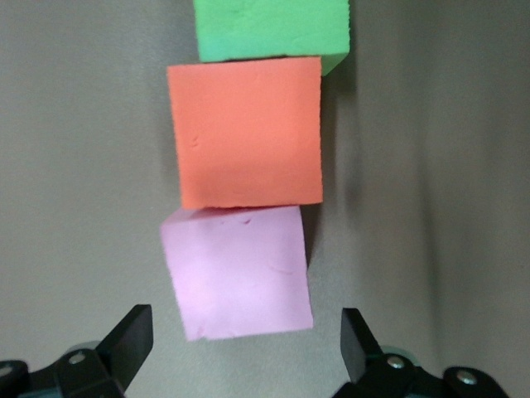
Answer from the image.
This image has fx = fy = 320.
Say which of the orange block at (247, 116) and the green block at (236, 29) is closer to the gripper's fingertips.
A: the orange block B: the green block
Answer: A
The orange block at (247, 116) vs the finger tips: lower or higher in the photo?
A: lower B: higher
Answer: B
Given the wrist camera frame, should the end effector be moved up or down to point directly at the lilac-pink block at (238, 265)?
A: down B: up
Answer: B
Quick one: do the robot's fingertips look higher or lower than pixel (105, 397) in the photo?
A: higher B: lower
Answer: A
